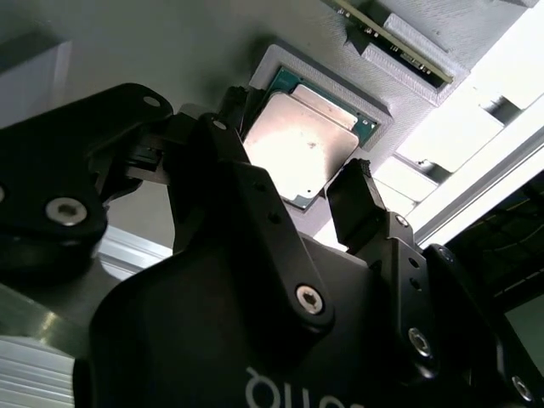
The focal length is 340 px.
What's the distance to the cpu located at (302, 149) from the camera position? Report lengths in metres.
Roughly 0.140 metres from the viewpoint.
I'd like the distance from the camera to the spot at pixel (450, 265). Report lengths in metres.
0.111 metres, roughly.
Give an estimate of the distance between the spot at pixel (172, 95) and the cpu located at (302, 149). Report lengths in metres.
About 0.059 metres apart.
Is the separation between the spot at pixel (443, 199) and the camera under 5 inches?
No
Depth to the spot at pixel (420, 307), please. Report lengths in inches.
Roughly 3.3 inches from the viewpoint.
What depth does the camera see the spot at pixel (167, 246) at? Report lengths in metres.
The camera is 0.202 metres from the spot at pixel (167, 246).
